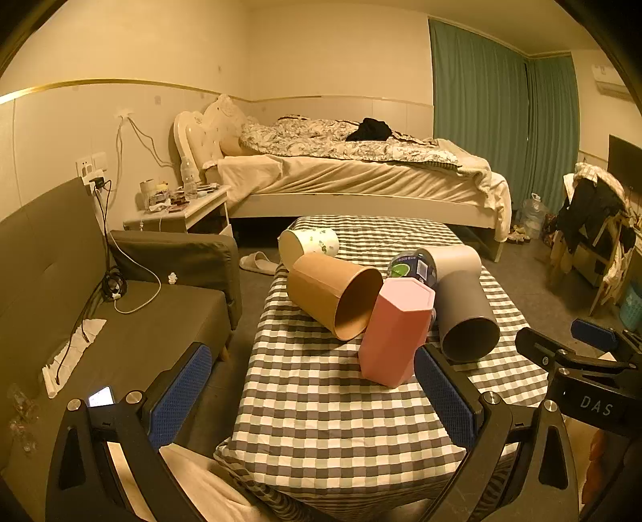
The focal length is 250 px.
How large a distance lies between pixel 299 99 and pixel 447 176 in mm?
1971

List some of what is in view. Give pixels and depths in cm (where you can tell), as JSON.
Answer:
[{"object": "bed", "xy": [353, 177], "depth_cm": 125.6}, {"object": "sofa", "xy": [80, 305]}, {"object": "pink hexagonal cup", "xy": [395, 331], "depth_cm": 19.0}, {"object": "brown cup", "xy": [335, 295], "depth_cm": 23.7}, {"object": "checkered table", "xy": [321, 402], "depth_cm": 21.0}]

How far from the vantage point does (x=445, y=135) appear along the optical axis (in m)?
2.260

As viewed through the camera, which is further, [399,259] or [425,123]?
[425,123]

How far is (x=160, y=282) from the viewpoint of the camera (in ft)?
2.394

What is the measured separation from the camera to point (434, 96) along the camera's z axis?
6.671 feet

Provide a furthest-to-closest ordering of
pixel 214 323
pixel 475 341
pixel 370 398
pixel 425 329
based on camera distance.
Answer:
1. pixel 214 323
2. pixel 475 341
3. pixel 370 398
4. pixel 425 329

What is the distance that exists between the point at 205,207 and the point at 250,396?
1.033 m

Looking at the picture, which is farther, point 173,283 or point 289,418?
point 173,283

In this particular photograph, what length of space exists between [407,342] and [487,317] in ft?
0.317

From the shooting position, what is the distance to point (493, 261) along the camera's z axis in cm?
141.8

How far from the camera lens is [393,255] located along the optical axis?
446 millimetres

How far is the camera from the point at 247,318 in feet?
3.317

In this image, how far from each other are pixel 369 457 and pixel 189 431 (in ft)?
2.152

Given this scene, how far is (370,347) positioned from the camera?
216 mm

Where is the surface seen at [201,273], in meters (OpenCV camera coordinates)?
(-0.348, -0.004, 0.725)

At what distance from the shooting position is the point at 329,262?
278mm

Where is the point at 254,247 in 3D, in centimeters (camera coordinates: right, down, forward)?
(-37.8, -18.1, 160.1)
